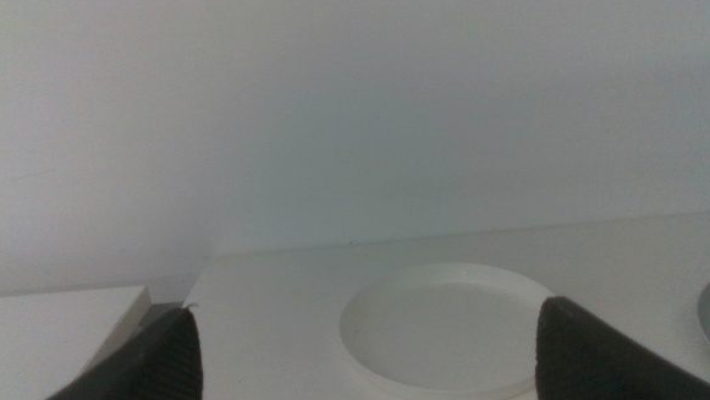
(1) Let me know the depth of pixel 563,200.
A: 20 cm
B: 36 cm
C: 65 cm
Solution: C
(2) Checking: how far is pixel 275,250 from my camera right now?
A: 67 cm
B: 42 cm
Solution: A
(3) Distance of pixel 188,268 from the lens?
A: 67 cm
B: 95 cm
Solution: A
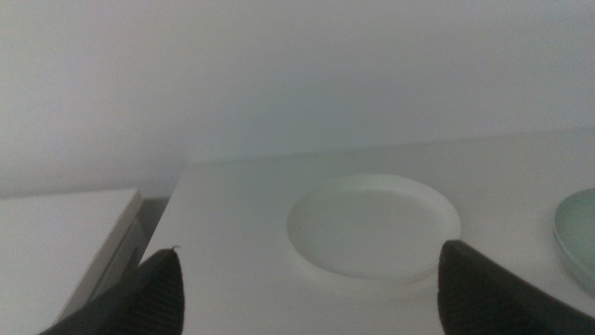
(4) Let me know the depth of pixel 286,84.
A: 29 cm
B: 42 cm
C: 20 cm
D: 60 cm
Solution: D
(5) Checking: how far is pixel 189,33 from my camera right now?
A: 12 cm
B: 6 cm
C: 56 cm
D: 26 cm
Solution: C
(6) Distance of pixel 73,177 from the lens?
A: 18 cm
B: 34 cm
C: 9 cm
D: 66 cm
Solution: D
